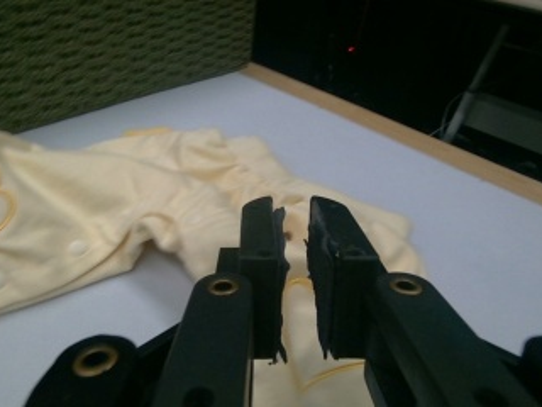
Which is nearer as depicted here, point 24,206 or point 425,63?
point 24,206

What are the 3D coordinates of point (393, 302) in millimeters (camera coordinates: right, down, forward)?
(22, 18, 67)

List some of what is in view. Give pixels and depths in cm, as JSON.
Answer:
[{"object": "garment", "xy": [73, 211], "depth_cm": 21.9}]

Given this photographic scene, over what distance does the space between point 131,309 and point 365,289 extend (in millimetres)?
169

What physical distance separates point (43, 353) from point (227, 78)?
39.9 centimetres

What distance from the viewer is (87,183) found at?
22.6cm

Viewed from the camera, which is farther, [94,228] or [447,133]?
[447,133]

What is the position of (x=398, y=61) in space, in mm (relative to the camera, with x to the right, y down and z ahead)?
(590, -653, 1713)

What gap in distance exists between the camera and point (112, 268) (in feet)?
0.723

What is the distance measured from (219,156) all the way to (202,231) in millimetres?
92

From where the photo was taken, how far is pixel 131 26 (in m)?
0.360

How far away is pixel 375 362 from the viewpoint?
74mm

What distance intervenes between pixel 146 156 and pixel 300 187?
0.419 ft

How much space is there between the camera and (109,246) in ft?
0.705

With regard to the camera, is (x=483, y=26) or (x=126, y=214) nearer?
(x=126, y=214)

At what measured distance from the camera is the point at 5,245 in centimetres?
18.7

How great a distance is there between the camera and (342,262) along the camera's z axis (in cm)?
7.8

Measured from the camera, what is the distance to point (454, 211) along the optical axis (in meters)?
0.332
